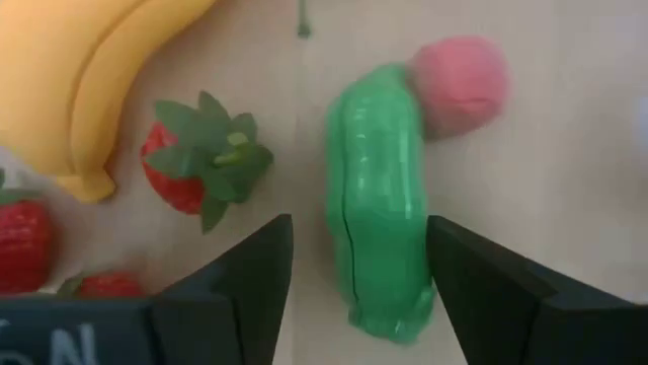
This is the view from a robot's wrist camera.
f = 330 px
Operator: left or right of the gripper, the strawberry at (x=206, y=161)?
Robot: left
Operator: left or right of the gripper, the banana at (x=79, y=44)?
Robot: left
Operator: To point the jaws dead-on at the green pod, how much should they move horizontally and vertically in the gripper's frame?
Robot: 5 mm right, 13 mm up
